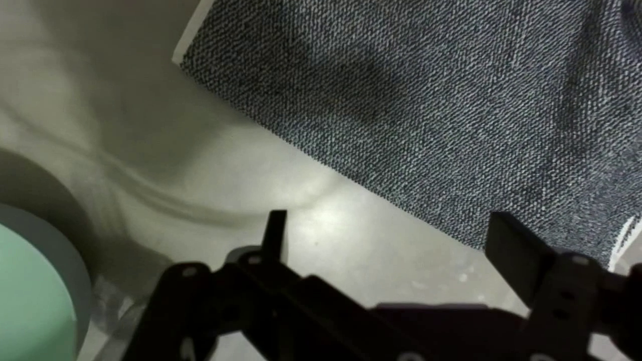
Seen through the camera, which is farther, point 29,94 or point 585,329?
point 29,94

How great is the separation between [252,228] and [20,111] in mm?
183

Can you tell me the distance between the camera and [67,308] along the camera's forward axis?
26.9 cm

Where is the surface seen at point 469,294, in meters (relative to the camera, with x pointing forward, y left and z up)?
(0.342, -0.137, -0.104)

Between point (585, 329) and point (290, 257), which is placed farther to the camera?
point (290, 257)

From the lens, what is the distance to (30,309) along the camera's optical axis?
27.3 cm

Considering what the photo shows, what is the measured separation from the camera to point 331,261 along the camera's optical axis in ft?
1.037

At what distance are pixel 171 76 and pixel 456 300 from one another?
0.308 meters

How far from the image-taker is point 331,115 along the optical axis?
0.270 m

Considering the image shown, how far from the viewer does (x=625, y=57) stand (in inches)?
10.80

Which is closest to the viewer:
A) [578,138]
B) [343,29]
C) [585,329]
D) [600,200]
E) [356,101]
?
[585,329]

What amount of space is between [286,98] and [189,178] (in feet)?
0.322

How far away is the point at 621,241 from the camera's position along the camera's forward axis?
13.74 inches

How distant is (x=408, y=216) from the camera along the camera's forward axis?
317 millimetres

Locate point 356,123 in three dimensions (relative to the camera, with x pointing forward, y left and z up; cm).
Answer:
(27.3, -2.6, 4.4)

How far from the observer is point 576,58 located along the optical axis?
0.921ft

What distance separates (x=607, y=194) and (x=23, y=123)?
459 millimetres

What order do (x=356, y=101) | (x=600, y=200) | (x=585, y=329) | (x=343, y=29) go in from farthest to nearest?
(x=600, y=200)
(x=356, y=101)
(x=343, y=29)
(x=585, y=329)

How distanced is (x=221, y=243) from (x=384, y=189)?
0.140 metres

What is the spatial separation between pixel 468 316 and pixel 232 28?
0.227m

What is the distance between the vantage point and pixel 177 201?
0.944ft

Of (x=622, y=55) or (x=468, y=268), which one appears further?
(x=468, y=268)

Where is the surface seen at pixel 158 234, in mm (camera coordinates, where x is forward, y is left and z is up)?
(292, 129, -42)
